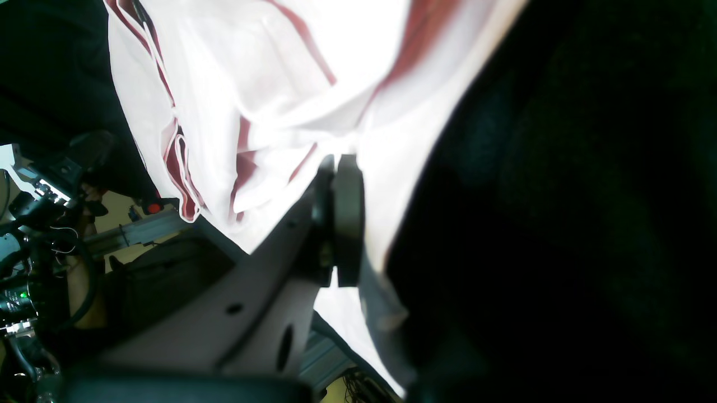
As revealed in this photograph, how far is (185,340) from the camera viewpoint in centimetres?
5.0

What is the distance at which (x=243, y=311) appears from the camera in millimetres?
58
